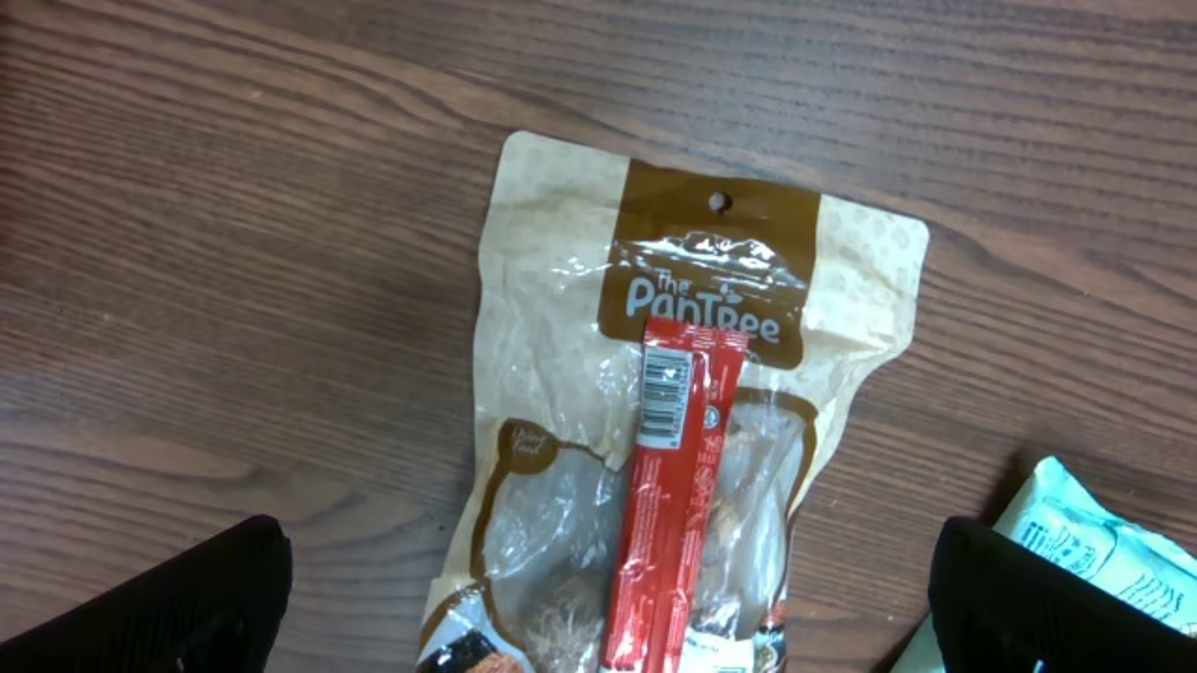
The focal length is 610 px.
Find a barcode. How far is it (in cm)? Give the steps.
Position in the image: (666, 363)
Edge pixels: (660, 446), (669, 350)
Span in pixels = sqrt((669 - 660)^2 + (446 - 350)^2) = 96 px
Actual span: about 3.2 cm
Depth = focal length * actual span / span in pixels = 610 * 3.2 / 96 = 20.3 cm
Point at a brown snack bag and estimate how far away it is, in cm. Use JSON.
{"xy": [625, 240], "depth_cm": 20.2}
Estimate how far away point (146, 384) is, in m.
0.233
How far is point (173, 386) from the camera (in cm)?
23.3
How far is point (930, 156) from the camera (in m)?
0.214
